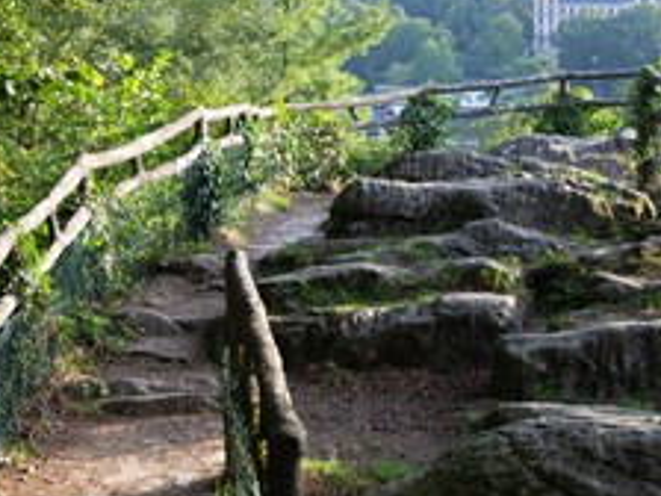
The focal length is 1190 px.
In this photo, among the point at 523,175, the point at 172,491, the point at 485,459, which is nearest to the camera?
the point at 485,459

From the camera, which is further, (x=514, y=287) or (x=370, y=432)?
(x=514, y=287)

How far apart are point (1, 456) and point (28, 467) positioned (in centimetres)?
17

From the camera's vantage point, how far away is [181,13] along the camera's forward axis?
45682mm

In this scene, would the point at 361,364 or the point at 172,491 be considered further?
the point at 361,364

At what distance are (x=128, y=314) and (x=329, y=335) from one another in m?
2.01

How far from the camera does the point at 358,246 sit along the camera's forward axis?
1122 centimetres

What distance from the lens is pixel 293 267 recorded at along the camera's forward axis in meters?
10.8

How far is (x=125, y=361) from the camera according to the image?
9368 mm

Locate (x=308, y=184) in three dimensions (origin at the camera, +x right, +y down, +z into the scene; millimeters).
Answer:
(-326, -995, 18885)

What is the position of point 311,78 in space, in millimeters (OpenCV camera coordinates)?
(-672, -6377, 45210)

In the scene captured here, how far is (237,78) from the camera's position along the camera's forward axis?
4425cm

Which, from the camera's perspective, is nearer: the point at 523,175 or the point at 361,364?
the point at 361,364

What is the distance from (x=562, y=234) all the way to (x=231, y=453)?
6.66 meters

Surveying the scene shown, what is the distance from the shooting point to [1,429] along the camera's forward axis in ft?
23.7

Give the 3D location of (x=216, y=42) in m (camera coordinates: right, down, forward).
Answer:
(-4.10, -7.53, 44.52)

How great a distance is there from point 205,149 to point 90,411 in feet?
17.5

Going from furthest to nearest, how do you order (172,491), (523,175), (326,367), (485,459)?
1. (523,175)
2. (326,367)
3. (172,491)
4. (485,459)

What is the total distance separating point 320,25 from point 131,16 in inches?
307

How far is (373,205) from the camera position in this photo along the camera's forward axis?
1228 cm

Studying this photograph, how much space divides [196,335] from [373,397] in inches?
81.1

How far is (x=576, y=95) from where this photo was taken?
66.5 feet

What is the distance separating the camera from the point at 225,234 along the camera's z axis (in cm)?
1394
